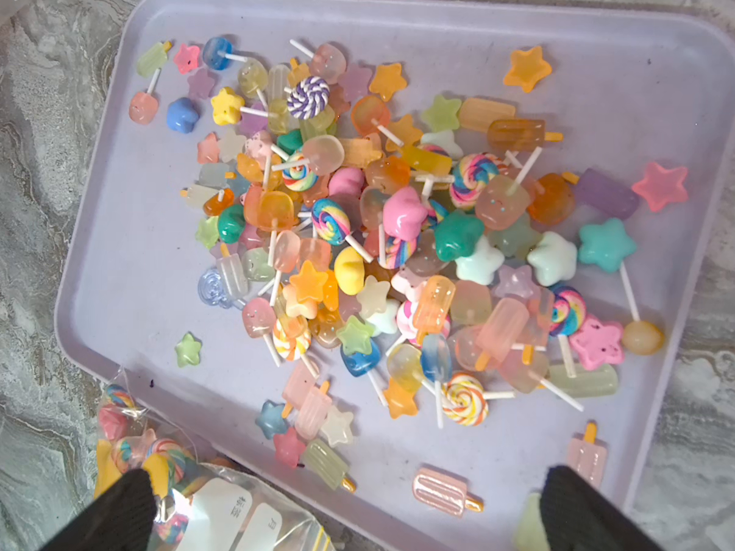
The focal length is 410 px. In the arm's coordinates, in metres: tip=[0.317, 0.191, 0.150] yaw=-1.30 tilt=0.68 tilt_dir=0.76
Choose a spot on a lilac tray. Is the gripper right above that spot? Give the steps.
Lilac tray: pixel (643, 93)
Going straight down, the gripper lands at: (430, 396)
Error right in the picture ≈ 0.102 m
Error up in the picture ≈ 0.137 m
Picture right, in the arm's axes = (cos(yaw), sin(yaw)) = (cos(-1.30), sin(-1.30)) = (0.267, -0.964)
Picture up, in the arm's axes = (-sin(yaw), cos(yaw)) = (0.964, 0.267)
Move = error right * picture right + error up * picture up = 0.102 * (0.267, -0.964) + 0.137 * (0.964, 0.267) = (0.159, -0.062) m
New position = tip + move = (0.317, 0.191) + (0.159, -0.062) = (0.476, 0.129) m
Distance to move = sqrt(0.159^2 + (-0.062)^2) = 0.171 m
Lined up (within 0.02 m)? 0.171 >= 0.02, so no
